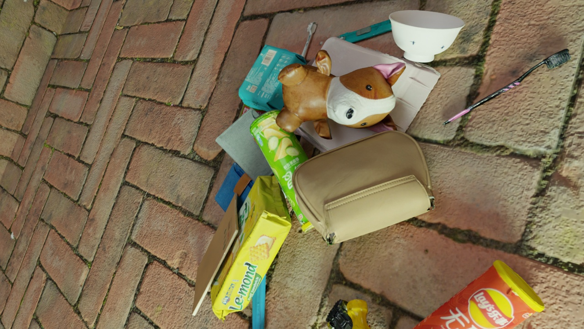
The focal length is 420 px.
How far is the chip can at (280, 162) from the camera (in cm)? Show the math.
Edge pixels: (255, 118), (313, 227)
Actual size parallel to the image plane ~ 21.9 cm
Size in pixels = sqrt((313 - 255)**2 + (227 - 118)**2) = 123 px
Depth = focal length * actual size / size in pixels = 420 * 21.9 / 123 = 74.8 cm
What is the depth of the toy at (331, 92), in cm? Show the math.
Edge pixels: (278, 75), (401, 74)
Actual size parallel to the image plane ~ 19.8 cm
Size in pixels = sqrt((401 - 278)**2 + (75 - 74)**2) = 123 px
Depth = focal length * actual size / size in pixels = 420 * 19.8 / 123 = 67.6 cm
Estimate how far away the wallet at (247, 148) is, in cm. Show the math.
Edge pixels: (229, 126), (272, 174)
Actual size parallel to the image plane ~ 12.8 cm
Size in pixels = sqrt((272 - 229)**2 + (174 - 126)**2) = 64 px
Depth = focal length * actual size / size in pixels = 420 * 12.8 / 64 = 84.0 cm
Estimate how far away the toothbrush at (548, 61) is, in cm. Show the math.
Edge pixels: (443, 123), (570, 57)
Actual size parallel to the image plane ~ 21.0 cm
Size in pixels = sqrt((570 - 443)**2 + (123 - 57)**2) = 143 px
Depth = focal length * actual size / size in pixels = 420 * 21.0 / 143 = 61.7 cm
